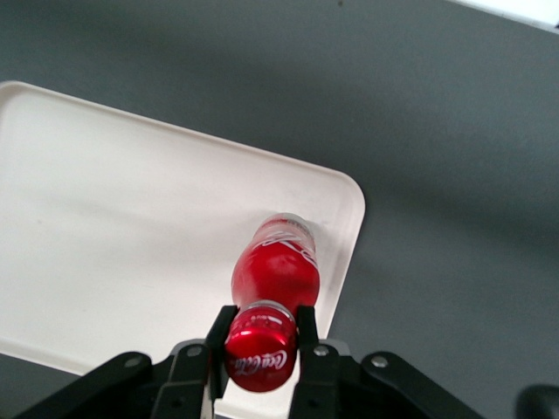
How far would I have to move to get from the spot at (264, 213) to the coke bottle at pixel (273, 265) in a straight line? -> The spot at (264, 213) and the coke bottle at pixel (273, 265) sit about 16.5cm from each other.
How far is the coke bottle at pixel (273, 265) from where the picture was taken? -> The camera sees the coke bottle at pixel (273, 265) at a depth of 17.1cm.
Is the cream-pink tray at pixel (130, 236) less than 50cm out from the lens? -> Yes.
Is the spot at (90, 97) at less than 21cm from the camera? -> No.
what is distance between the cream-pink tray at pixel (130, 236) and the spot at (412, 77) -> In the real scene, the cream-pink tray at pixel (130, 236) and the spot at (412, 77) are separated by 31.9cm, point to point.
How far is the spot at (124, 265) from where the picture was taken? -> The depth of the spot at (124, 265) is 33.6cm.
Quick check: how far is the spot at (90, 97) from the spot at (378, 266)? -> As the crow flies, the spot at (90, 97) to the spot at (378, 266) is 33.0cm.
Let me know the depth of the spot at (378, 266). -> The spot at (378, 266) appears at a camera distance of 33.9cm.
